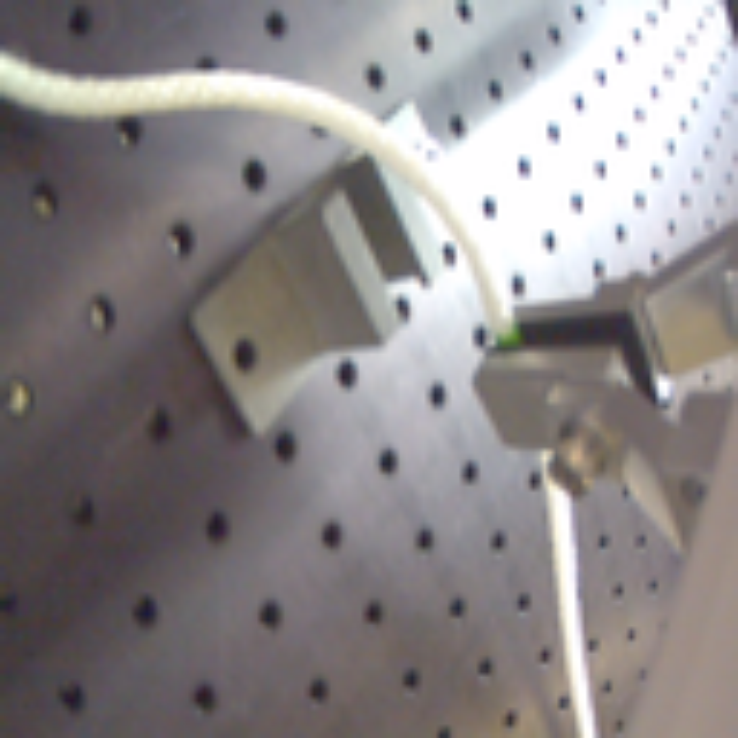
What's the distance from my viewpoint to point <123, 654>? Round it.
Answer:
around 13 cm
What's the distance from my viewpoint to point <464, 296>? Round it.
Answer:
around 20 cm
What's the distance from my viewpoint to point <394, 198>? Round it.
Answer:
around 14 cm
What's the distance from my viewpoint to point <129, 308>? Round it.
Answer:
around 13 cm
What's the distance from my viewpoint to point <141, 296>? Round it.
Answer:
around 14 cm
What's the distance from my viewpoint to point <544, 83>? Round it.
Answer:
around 23 cm
